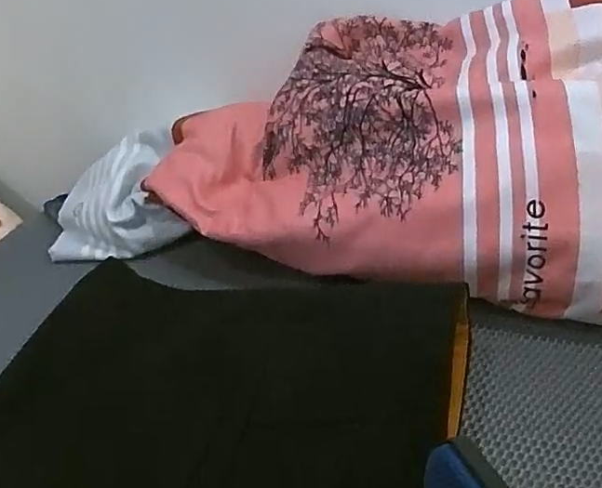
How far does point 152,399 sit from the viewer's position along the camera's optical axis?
30.5cm

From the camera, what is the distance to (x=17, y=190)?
0.713m

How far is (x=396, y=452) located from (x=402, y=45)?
0.334m

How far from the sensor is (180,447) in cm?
27.1

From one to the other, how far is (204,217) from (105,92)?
256 millimetres

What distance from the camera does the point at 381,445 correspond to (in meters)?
0.243

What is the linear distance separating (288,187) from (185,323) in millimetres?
126

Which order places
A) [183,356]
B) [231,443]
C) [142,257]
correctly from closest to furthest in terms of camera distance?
1. [231,443]
2. [183,356]
3. [142,257]

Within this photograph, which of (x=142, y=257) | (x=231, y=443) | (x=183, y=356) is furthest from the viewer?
(x=142, y=257)

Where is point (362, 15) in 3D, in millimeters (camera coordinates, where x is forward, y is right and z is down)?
(468, 59, -196)

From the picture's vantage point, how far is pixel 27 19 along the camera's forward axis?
56.2 cm

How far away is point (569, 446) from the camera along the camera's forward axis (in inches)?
11.01

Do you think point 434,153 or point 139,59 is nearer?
point 434,153

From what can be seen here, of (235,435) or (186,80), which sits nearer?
(235,435)

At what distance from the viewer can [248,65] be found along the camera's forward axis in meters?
0.532

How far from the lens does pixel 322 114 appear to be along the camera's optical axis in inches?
15.88

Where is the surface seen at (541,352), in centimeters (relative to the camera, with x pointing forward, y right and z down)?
(34.0, 15.6, 6.6)

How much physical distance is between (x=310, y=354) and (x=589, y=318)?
0.607 feet

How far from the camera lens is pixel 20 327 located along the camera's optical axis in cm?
42.8

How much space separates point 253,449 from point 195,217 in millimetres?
223

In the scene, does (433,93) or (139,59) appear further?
(139,59)

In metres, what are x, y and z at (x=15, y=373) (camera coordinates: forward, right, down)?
(0.340, -0.187, 0.086)

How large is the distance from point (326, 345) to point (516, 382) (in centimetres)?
12.3
